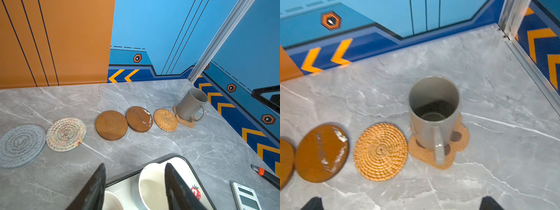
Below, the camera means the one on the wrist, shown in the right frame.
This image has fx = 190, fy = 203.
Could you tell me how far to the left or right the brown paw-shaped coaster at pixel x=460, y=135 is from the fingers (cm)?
11.2 centimeters to the right
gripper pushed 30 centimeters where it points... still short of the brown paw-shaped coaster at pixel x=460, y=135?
no
